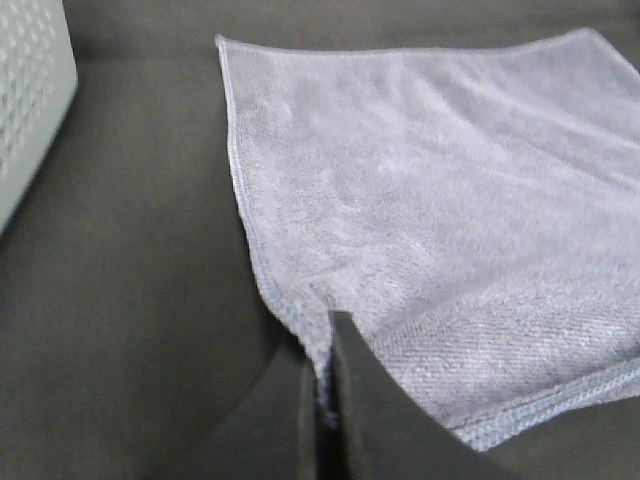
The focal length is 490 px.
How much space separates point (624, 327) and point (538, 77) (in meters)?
0.240

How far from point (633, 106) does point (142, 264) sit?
384 millimetres

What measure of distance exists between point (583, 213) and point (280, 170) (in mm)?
186

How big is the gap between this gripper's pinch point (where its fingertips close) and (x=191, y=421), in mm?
112

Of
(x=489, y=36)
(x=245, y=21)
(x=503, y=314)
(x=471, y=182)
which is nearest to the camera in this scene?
(x=503, y=314)

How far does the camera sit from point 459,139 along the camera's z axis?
1.120 feet

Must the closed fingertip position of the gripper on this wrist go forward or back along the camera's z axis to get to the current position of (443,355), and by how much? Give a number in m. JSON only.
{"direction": "forward", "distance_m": 0.094}

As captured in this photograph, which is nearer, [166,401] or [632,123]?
[166,401]

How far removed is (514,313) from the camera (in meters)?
0.237

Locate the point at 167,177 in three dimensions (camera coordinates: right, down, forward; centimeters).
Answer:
(-8.7, -2.4, 28.8)

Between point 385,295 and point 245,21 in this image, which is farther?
point 245,21

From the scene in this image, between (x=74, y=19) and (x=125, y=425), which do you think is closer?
(x=125, y=425)

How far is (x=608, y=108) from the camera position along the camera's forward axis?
1.275 ft

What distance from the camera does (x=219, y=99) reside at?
1.113 feet

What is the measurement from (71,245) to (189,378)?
9.5cm

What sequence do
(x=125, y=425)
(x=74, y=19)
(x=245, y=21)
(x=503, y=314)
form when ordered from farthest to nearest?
(x=245, y=21), (x=74, y=19), (x=503, y=314), (x=125, y=425)

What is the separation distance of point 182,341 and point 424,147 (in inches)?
7.85

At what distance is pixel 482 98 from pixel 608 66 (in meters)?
0.143

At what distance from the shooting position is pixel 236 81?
1.148 ft

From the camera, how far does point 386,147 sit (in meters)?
0.327

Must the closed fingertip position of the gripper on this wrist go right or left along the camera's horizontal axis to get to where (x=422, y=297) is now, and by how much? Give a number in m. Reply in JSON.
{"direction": "right", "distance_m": 0.052}

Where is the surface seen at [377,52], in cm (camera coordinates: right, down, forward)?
(4.8, -13.4, 40.0)

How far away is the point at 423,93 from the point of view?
37.0 cm

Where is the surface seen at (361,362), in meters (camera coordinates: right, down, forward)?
(0.008, 0.027, 0.092)

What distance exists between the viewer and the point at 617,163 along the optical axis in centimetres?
34.2

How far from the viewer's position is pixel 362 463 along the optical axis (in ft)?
0.201

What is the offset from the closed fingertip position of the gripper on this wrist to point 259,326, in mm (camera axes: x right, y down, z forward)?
(-28, 20, 115)
